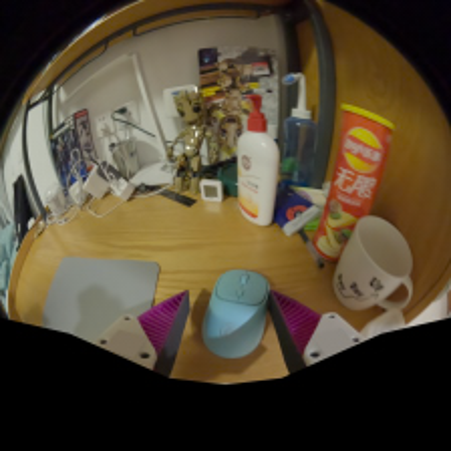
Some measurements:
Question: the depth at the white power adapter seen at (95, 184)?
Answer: 38.5cm.

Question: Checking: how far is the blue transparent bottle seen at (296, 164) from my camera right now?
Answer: 34.1cm.

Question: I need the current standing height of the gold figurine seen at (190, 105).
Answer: 21.4cm.

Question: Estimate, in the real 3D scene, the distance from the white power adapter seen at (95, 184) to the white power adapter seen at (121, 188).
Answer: 11.9cm.

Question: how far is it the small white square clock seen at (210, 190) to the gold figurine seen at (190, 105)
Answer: 19.7cm.

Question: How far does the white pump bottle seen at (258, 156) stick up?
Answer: 16.8cm.

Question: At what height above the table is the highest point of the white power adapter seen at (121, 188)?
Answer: 4.3cm.

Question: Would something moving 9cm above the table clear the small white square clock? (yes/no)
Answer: Yes.

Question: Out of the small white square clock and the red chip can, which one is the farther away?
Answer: The small white square clock.

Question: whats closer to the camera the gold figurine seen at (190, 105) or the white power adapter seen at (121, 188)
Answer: The gold figurine.

